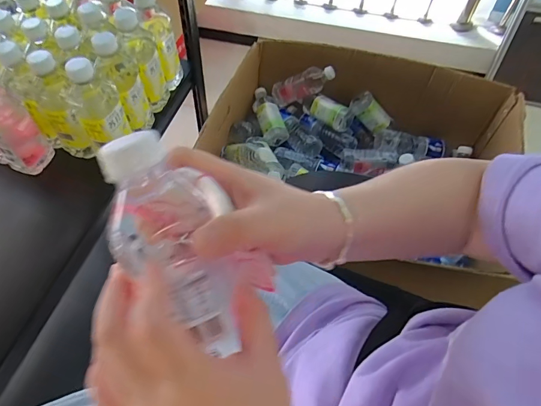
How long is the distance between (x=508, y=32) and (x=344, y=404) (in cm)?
153.9

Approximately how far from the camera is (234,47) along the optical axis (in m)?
1.666

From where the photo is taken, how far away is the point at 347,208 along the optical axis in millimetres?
273

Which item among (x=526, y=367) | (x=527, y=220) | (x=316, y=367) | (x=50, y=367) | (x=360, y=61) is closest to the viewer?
(x=526, y=367)

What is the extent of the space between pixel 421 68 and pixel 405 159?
8.36 inches

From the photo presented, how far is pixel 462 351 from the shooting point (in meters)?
0.253

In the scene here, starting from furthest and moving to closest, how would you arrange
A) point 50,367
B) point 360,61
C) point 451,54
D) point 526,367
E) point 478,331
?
point 451,54
point 360,61
point 50,367
point 478,331
point 526,367

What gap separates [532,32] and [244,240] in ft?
5.041

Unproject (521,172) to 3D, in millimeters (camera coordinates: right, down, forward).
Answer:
(192, -24, 311)

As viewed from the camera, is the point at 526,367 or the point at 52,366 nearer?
the point at 526,367

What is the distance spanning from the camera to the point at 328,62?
0.941 meters

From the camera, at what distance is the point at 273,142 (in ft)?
3.299

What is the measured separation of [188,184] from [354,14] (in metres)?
1.502

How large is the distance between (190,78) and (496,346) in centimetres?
67.4

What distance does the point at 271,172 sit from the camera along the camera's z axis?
2.863ft

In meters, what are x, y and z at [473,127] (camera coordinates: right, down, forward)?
(0.495, -0.188, 0.978)

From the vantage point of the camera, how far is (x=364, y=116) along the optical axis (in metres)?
0.995

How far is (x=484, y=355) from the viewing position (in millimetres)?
233

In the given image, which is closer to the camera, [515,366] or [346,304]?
[515,366]

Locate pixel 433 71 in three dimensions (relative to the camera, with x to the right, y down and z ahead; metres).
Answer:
(0.372, -0.303, 0.902)

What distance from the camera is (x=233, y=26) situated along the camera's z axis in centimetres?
158.5

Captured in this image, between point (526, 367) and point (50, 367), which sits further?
point (50, 367)

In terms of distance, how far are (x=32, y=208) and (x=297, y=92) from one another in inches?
26.85
